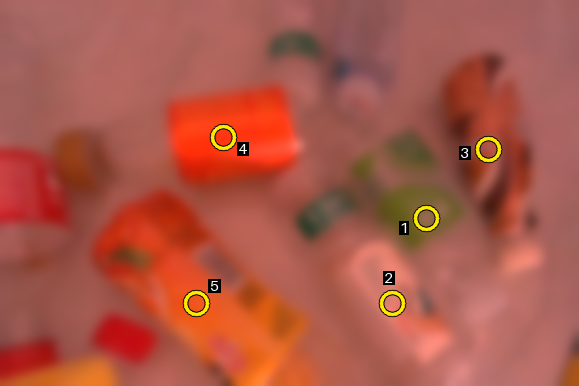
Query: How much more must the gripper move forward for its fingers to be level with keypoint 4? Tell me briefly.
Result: Something like 204 millimetres.
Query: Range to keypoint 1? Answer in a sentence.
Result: It's roughly 290 millimetres from the lens.
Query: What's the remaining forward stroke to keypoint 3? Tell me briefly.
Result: 247 millimetres or so.
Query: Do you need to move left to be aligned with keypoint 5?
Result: yes
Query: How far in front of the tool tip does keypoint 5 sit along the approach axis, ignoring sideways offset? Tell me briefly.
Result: 128 millimetres in the pointing direction.
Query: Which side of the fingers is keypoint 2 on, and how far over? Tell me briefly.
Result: 34 millimetres right or so.
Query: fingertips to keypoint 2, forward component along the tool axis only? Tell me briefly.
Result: Around 146 millimetres forward.
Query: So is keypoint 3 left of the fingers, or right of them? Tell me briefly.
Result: Right, that's it.
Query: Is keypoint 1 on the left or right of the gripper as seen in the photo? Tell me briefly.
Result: Right, as far as I can tell.
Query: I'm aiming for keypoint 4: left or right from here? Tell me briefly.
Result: Left, as far as I can tell.
